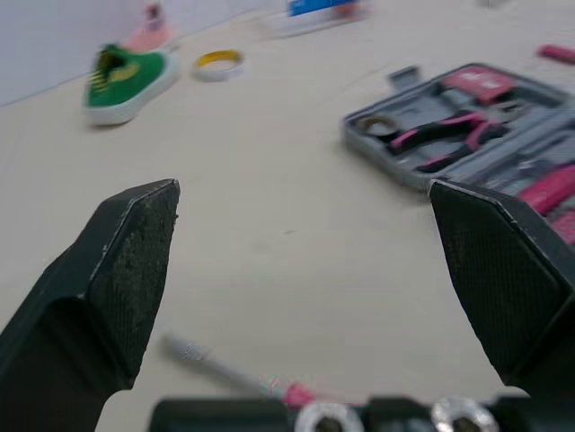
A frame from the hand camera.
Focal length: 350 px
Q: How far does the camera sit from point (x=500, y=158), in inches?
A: Around 11.1in
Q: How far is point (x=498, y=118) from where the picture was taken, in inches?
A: Around 12.7in
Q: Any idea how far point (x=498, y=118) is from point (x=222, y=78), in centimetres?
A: Around 36.7cm
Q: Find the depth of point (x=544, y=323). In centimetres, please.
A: Around 5.8cm
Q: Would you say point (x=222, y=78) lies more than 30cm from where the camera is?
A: Yes
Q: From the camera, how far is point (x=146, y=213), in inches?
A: Around 2.9in
